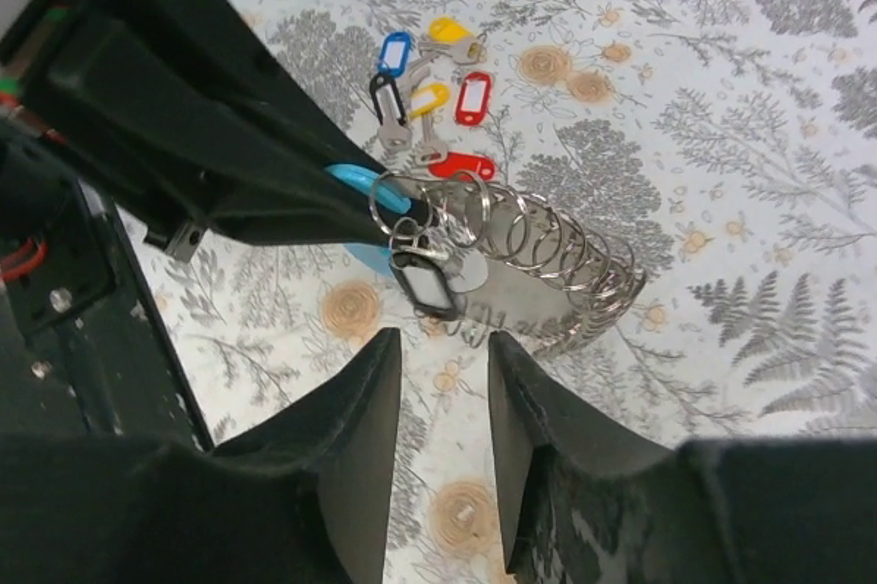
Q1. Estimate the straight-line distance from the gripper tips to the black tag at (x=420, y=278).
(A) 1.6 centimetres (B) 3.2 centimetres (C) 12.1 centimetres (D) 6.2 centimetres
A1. D

